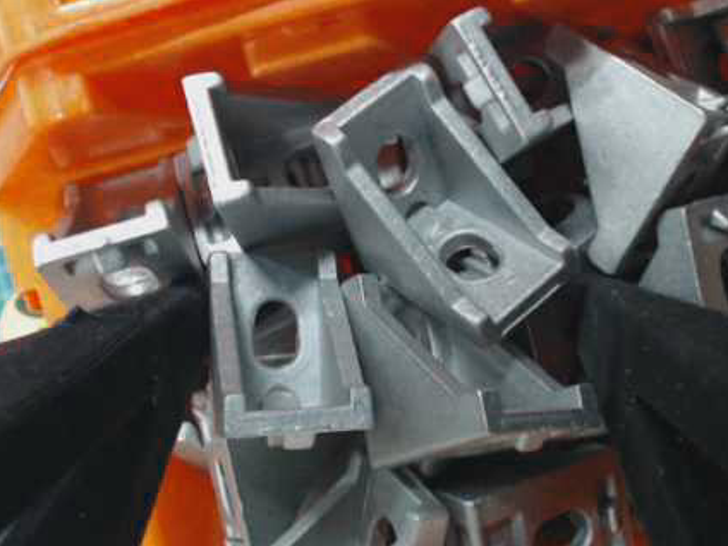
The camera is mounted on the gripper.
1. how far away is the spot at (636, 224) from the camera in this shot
Around 15.8 cm
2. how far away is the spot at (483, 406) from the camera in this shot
Around 13.8 cm
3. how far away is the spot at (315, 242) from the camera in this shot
Around 16.9 cm
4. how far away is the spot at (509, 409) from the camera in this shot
Around 14.5 cm
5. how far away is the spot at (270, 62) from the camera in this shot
Around 15.2 cm
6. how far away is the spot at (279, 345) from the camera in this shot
Around 15.7 cm
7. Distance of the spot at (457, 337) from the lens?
Around 15.6 cm
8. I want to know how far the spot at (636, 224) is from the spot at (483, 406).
Around 3.9 cm
